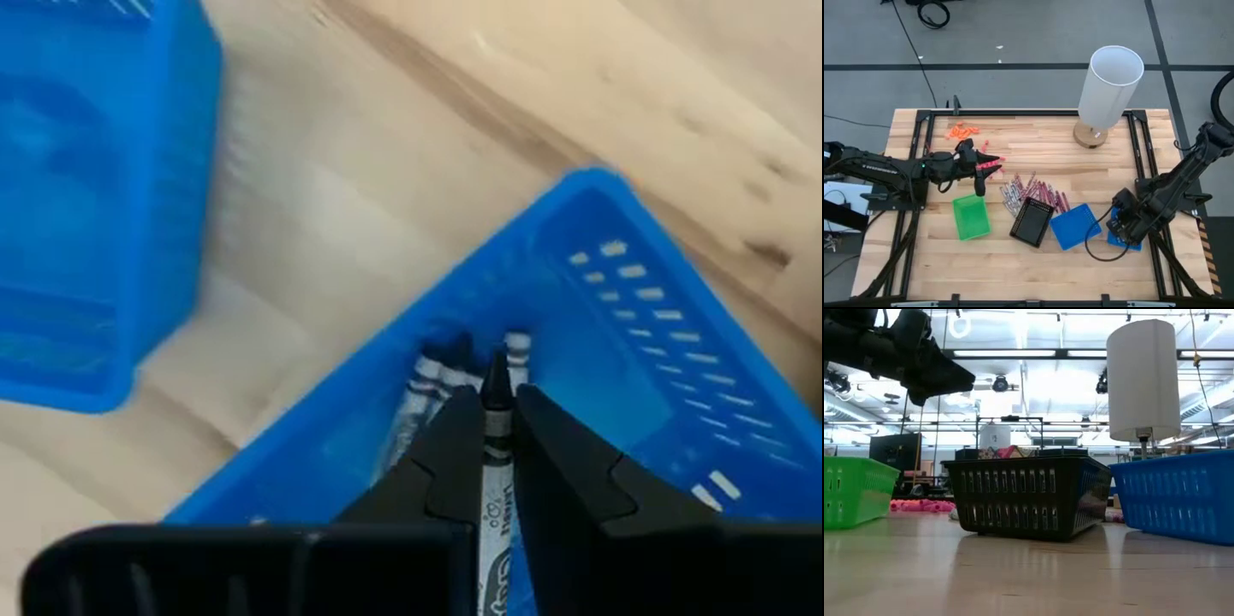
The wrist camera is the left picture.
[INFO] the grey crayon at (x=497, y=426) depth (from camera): 9.6 cm
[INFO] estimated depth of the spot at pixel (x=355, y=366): 12.0 cm
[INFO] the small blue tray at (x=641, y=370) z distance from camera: 17.1 cm
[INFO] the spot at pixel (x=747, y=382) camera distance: 12.0 cm
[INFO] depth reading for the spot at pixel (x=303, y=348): 18.2 cm
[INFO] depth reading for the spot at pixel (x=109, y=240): 18.3 cm
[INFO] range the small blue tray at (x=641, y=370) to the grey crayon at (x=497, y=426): 9.5 cm
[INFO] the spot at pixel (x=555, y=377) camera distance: 17.4 cm
